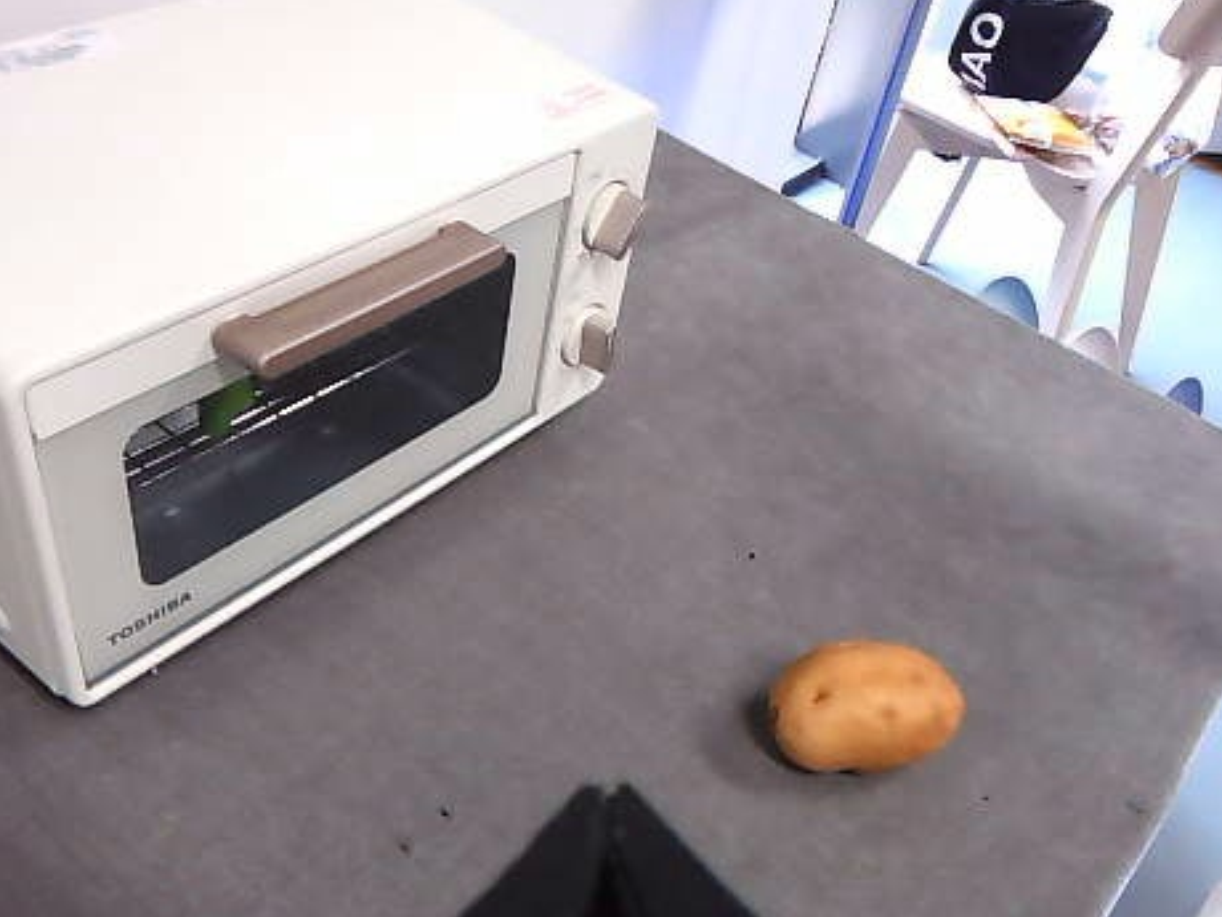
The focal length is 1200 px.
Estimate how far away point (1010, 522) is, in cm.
75.0
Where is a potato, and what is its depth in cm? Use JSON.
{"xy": [859, 703], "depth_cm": 55.9}
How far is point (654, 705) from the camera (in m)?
0.604
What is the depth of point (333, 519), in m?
0.592
